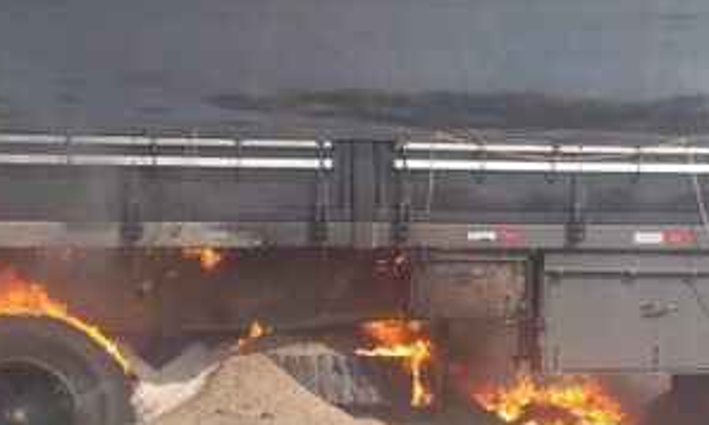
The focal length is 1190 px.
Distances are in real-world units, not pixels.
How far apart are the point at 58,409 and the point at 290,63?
2309 millimetres

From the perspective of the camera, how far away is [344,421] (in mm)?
6209

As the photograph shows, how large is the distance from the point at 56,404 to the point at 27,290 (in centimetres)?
65

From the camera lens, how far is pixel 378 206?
6283 millimetres

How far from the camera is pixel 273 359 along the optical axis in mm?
6497

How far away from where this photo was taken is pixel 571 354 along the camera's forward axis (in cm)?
646

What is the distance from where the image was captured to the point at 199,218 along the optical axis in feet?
20.5

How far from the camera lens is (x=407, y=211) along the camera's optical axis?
6.26 m

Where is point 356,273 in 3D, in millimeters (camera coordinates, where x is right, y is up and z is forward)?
(15, -341, 6679)

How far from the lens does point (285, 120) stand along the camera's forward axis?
245 inches

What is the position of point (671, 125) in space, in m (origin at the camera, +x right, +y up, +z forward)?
(1.68, 0.46, 6.25)

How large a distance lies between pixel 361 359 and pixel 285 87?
157 centimetres

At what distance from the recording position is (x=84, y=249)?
21.1 feet

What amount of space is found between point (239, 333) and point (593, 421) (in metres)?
2.20

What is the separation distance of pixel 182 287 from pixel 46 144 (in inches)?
42.6

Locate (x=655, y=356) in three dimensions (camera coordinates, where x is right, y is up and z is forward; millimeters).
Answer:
(1655, -794, 6436)

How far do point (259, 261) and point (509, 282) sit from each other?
1390 millimetres

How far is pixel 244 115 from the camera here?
20.4 feet
